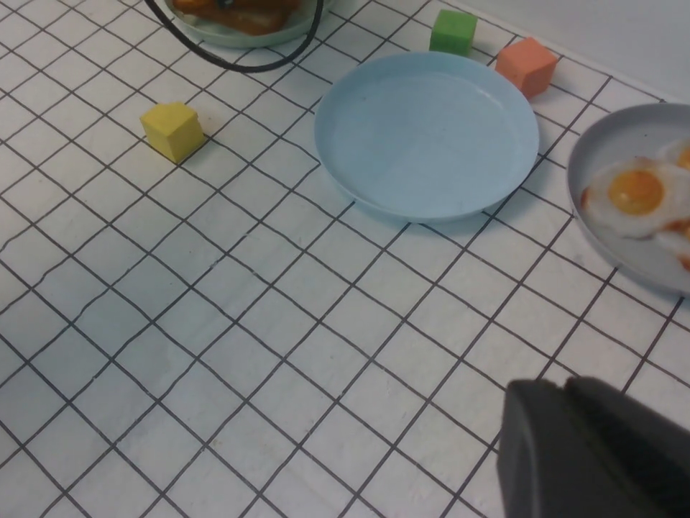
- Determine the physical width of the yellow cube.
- 4.8 cm
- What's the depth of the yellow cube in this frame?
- 55.3 cm
